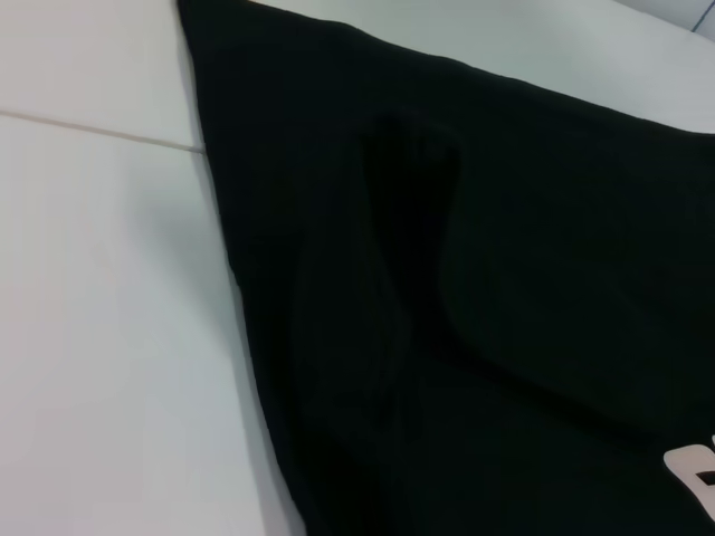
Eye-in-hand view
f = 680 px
### Is the table at (99, 312) further back in the scene than the black shirt at (480, 278)? Return a boolean.
False

### how far away is pixel (584, 75) from the camera in this shot
I'd estimate 65.2 centimetres.

### Are the camera and pixel (68, 460) more than 11 centimetres apart? Return a boolean.
True

### How far is pixel (640, 61) from me, looking through this camera?
It's about 77.9 centimetres away.

### How much further from the camera does pixel (472, 149) appear to be than pixel (267, 92)?
5.7 centimetres.

